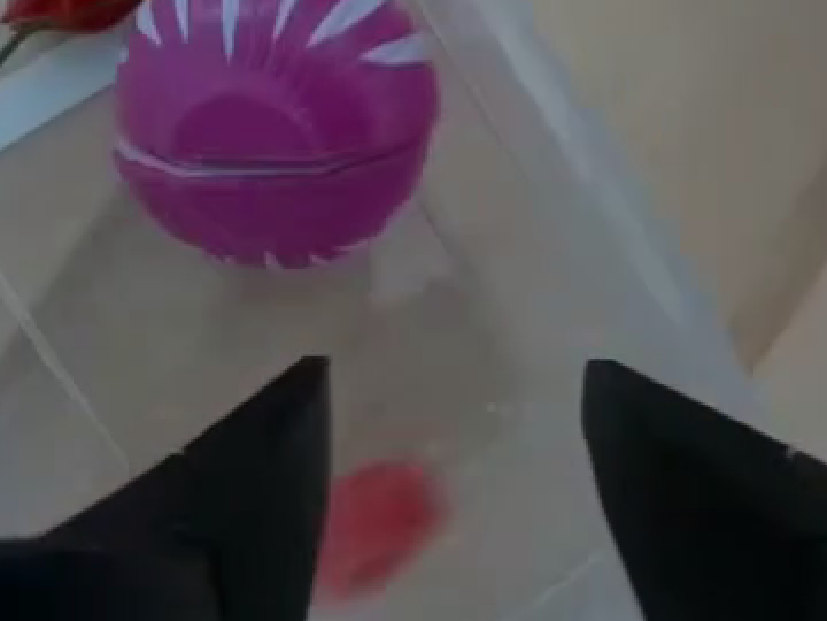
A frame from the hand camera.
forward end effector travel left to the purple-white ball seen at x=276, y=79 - 0.016m
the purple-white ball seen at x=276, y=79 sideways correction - Left 0.027m
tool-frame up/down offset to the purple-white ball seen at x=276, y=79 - Up 0.044m
